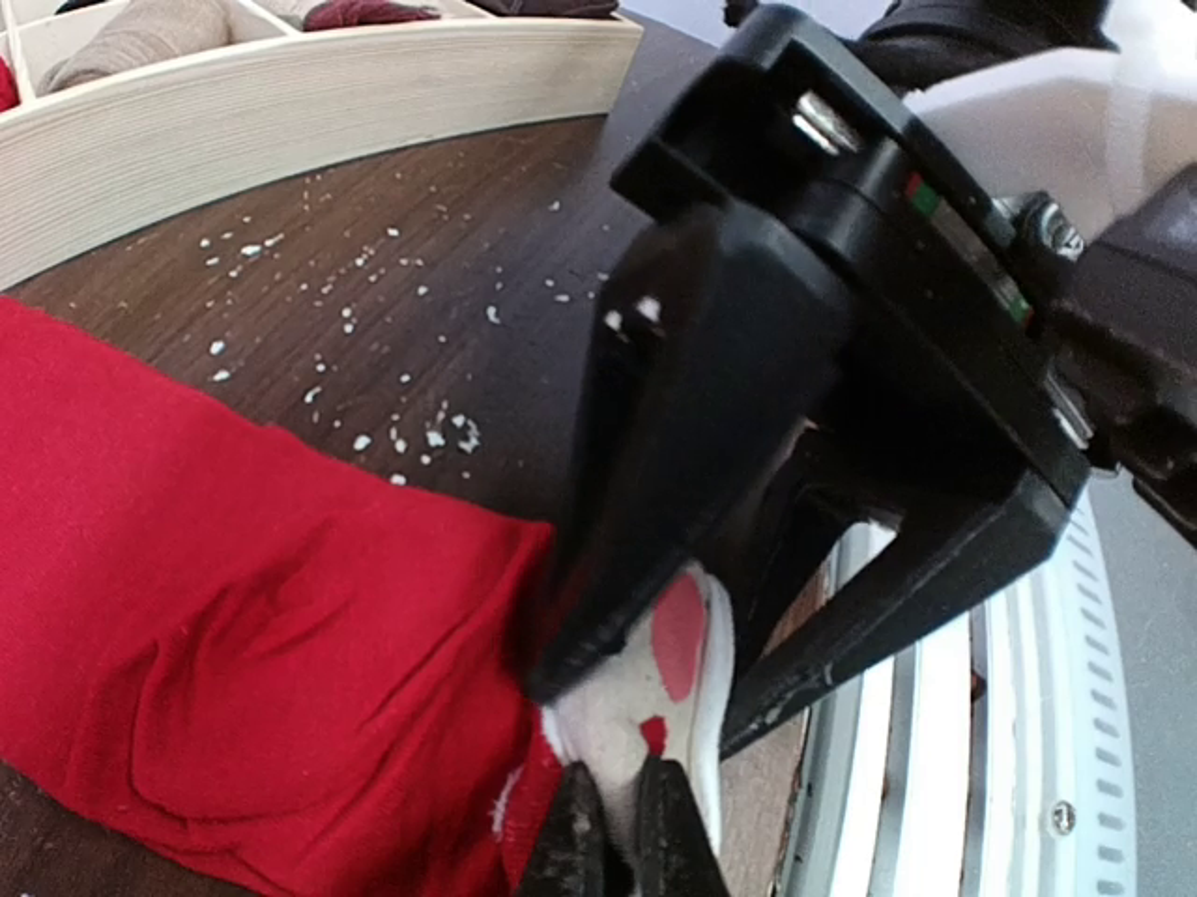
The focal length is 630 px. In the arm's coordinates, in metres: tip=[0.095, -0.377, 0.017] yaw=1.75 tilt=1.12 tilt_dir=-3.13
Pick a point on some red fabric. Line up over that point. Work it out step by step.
Red fabric: at (255, 677)
Spot straight below the gripper: (621, 787)
Error right in the picture ~ -0.061 m
Error up in the picture ~ 0.010 m
Picture right, in the arm's axes = (cos(yaw), sin(yaw)) = (cos(1.75), sin(1.75)) = (-0.178, 0.984)
Picture up, in the arm's axes = (-sin(yaw), cos(yaw)) = (-0.984, -0.178)
Move = error right * picture right + error up * picture up = -0.061 * (-0.178, 0.984) + 0.010 * (-0.984, -0.178) = (0.001, -0.062) m
New position = tip + move = (0.095, -0.377) + (0.001, -0.062) = (0.096, -0.439) m
Length of the move = sqrt(0.001**2 + (-0.062)**2) = 0.062 m
Lined up before moving (within 0.02 m)? 0.062 >= 0.02, so no
